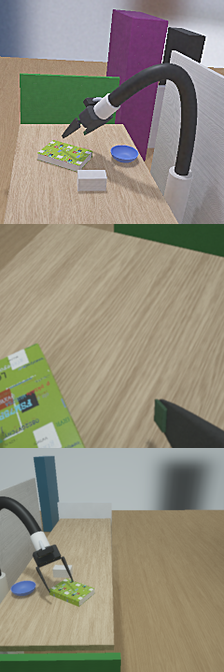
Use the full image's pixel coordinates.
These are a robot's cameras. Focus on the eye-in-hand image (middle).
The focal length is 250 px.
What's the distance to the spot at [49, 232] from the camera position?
38.1 cm.
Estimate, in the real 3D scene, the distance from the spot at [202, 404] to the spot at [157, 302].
11.8 cm.
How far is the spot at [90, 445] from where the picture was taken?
20.2 cm.
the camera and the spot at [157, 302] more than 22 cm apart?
Yep.
